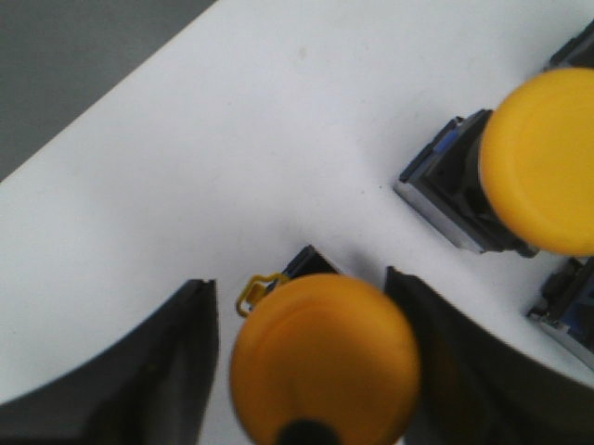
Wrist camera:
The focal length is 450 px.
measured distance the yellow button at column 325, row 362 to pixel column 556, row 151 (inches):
2.4
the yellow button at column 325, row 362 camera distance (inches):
3.4
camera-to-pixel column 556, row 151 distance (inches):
3.6
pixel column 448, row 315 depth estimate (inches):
3.7
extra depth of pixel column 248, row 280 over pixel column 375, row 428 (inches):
3.1
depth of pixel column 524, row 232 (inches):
3.7
